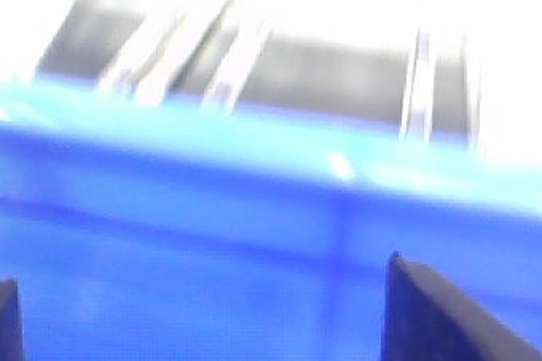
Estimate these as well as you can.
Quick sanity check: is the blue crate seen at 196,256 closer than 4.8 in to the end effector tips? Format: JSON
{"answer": true}
